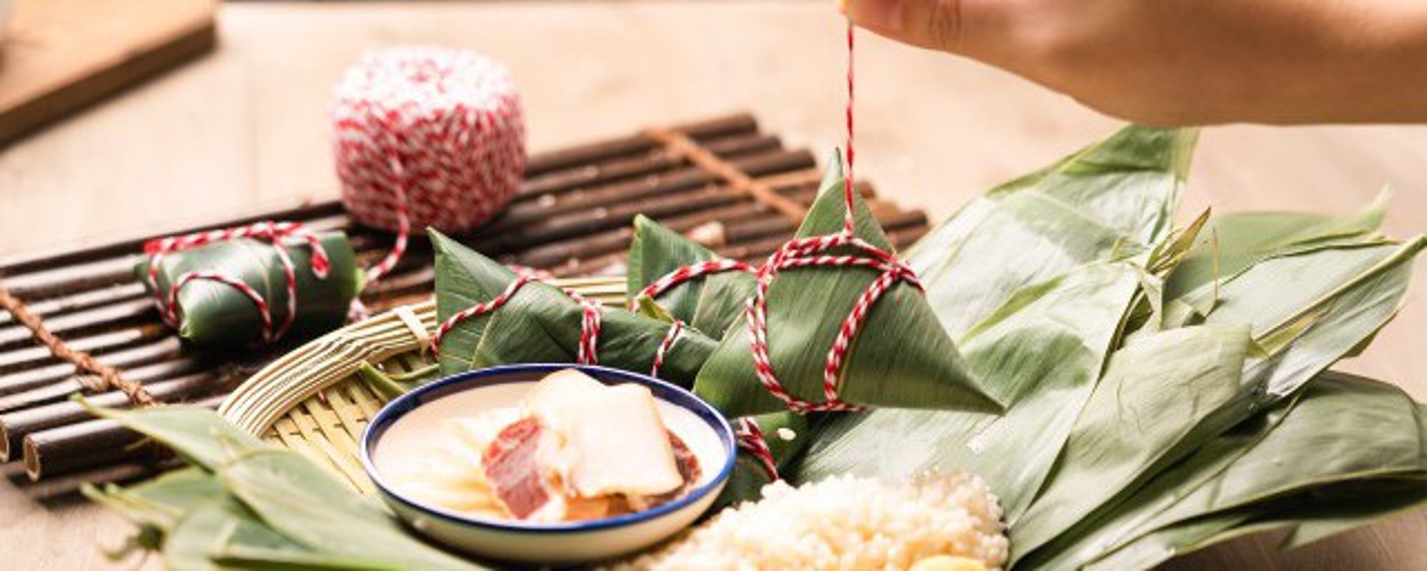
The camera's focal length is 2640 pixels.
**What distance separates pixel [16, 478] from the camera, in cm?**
In camera coordinates, pixel [16, 478] has a depth of 88.3 cm.

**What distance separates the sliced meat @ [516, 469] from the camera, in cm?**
In camera coordinates, the sliced meat @ [516, 469] has a depth of 77.0 cm.

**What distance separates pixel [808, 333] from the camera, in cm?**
In camera coordinates, pixel [808, 333] has a depth of 80.6 cm.

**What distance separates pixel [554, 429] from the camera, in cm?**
In camera coordinates, pixel [554, 429] has a depth of 77.6 cm.

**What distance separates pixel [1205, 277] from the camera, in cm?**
In camera coordinates, pixel [1205, 277] has a depth of 87.8 cm.

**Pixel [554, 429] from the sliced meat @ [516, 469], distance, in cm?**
In the real scene, pixel [554, 429] and the sliced meat @ [516, 469] are separated by 1.7 cm, point to point.

